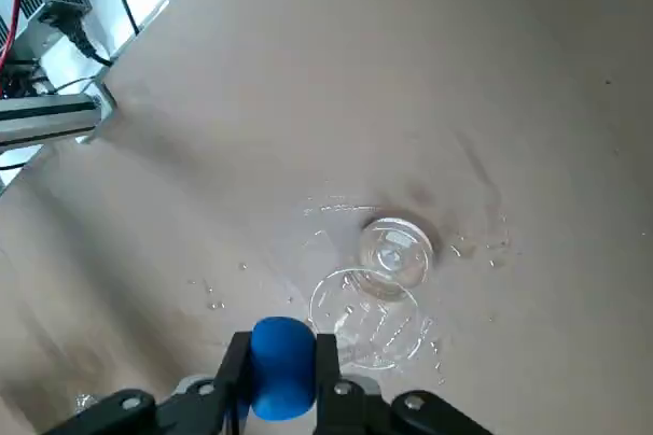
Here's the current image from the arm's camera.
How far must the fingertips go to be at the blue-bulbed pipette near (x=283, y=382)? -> 0.026 metres.
